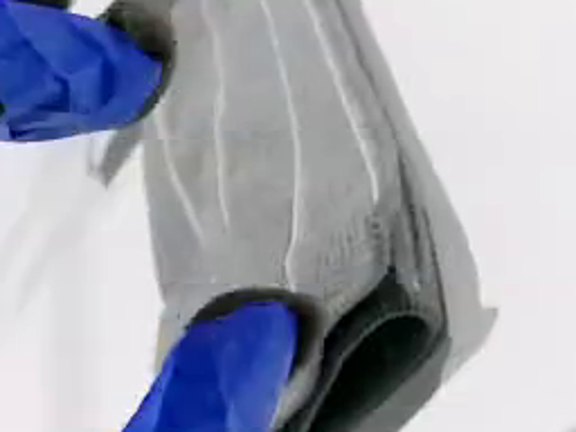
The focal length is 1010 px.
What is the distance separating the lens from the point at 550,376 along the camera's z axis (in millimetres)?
190

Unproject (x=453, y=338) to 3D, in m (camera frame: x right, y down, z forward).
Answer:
(0.036, 0.027, 0.219)

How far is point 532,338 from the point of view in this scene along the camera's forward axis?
0.198 meters

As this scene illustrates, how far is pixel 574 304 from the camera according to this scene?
0.192 metres

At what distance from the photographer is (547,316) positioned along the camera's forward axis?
0.646ft

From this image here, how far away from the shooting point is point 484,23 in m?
0.259

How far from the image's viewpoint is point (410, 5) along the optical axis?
0.298 m

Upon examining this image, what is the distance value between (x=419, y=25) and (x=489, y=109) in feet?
0.181

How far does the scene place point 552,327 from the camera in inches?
7.65

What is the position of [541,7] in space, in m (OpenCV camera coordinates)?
(0.061, -0.050, 0.240)

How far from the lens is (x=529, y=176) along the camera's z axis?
218 mm

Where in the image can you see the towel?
[293, 165]
